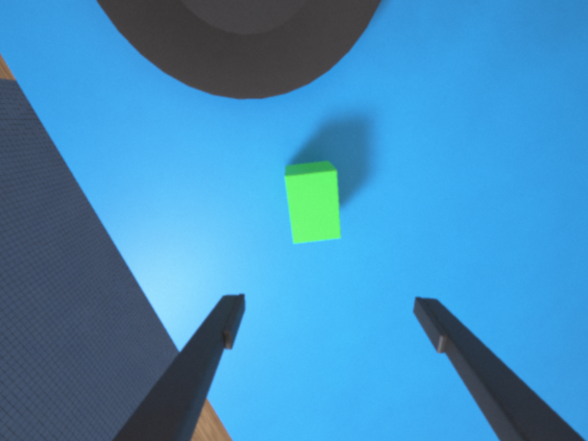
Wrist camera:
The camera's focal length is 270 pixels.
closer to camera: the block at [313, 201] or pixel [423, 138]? block at [313, 201]
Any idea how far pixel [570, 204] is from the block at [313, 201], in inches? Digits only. 8.8
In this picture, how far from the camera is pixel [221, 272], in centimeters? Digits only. 23.6
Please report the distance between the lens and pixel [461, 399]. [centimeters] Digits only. 29.8
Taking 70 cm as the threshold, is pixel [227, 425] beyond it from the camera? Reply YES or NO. NO
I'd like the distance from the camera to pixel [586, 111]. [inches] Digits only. 7.6
